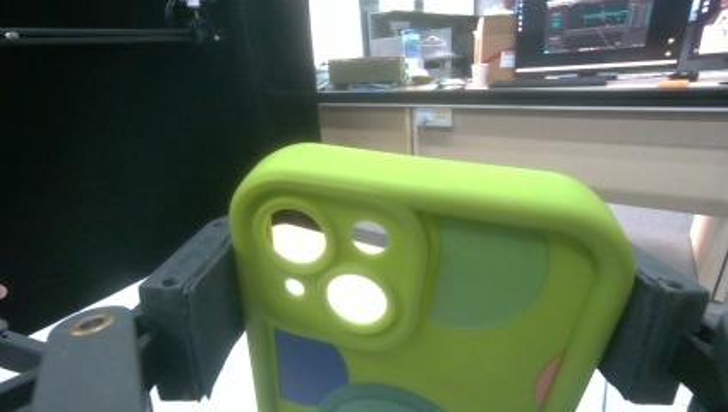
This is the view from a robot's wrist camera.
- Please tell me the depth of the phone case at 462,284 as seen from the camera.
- about 73 mm
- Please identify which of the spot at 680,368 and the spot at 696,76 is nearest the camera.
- the spot at 680,368
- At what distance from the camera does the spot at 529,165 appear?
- about 1526 mm
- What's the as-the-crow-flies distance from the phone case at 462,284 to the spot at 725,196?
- about 1655 mm
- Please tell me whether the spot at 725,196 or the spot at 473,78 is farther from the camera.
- the spot at 473,78
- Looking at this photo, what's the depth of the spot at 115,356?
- about 56 mm
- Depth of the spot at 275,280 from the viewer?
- about 82 mm
